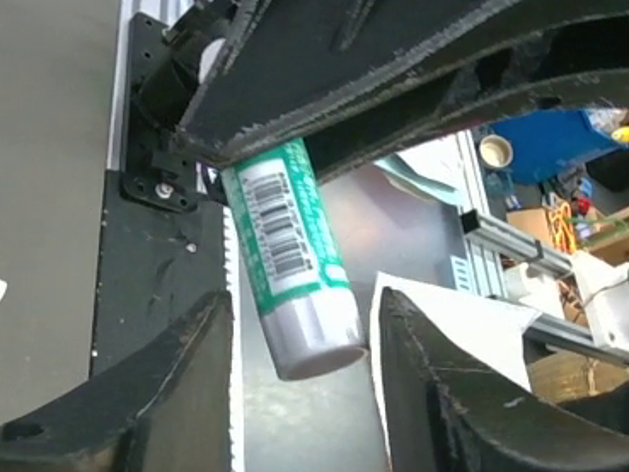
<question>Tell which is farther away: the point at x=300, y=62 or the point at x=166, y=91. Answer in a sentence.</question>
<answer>That's the point at x=166, y=91.</answer>
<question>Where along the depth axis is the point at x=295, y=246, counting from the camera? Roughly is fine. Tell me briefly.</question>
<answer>Roughly 13 centimeters from the viewpoint.</answer>
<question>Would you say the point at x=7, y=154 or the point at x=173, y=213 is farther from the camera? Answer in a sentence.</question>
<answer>It's the point at x=173, y=213.</answer>
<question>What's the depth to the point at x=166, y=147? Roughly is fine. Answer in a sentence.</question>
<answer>The camera is 57 centimeters from the point at x=166, y=147.</answer>
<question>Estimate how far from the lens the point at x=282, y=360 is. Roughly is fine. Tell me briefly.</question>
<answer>Somewhere near 12 centimeters.</answer>
